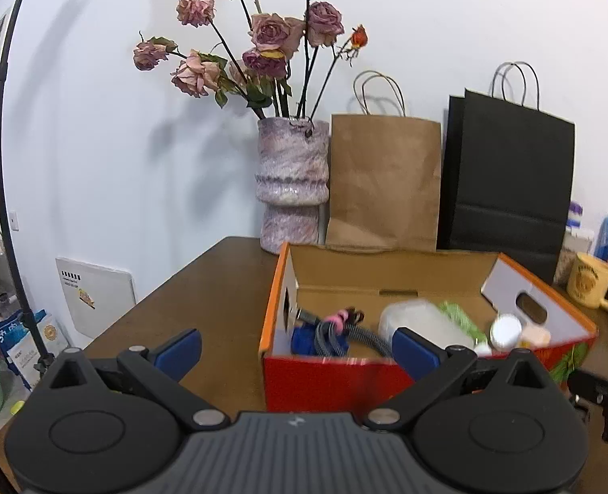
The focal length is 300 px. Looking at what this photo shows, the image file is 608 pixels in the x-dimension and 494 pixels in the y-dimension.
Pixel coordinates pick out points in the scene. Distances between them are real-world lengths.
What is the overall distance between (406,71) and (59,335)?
1.557 meters

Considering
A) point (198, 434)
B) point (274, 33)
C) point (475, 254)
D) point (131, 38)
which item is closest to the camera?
point (198, 434)

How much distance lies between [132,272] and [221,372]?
27.18 inches

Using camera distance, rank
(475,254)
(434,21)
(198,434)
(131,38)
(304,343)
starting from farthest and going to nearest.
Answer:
1. (131,38)
2. (434,21)
3. (475,254)
4. (304,343)
5. (198,434)

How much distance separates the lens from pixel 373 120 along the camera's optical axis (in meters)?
0.506

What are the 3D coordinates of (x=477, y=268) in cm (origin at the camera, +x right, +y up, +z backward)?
(26.6, -3.1, -40.6)

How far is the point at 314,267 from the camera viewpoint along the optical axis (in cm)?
40.8

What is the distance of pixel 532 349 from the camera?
179 millimetres

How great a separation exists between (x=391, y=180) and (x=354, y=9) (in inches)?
15.00

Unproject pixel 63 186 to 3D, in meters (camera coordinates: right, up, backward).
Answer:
(-0.805, 0.212, -0.752)

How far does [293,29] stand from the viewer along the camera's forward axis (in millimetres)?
345

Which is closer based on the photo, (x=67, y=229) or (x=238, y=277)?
(x=238, y=277)

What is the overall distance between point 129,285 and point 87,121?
52.7 centimetres

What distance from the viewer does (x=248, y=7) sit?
50.0cm

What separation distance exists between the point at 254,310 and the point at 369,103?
0.449 meters

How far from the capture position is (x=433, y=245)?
524 millimetres

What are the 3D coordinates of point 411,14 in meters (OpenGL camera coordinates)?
(0.225, 0.486, -0.453)

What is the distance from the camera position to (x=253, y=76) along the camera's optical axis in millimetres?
447

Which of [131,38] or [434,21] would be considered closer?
[434,21]

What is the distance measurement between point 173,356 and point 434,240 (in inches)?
20.23

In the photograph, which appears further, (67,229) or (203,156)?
(67,229)

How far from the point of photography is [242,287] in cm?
42.4

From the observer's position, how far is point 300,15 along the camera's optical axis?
496 mm
